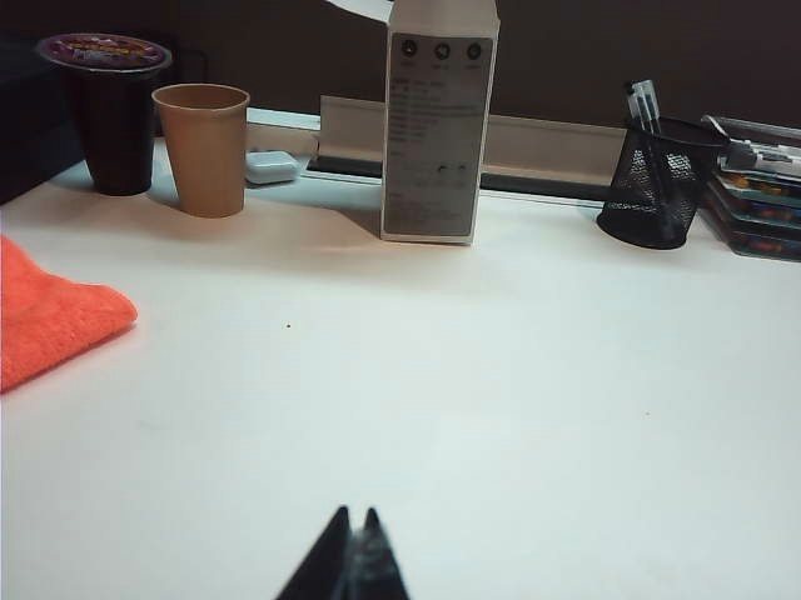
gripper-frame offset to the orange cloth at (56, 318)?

19.0 cm left, 8.3 cm down and 20.7 cm forward

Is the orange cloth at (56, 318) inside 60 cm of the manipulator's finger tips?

Yes

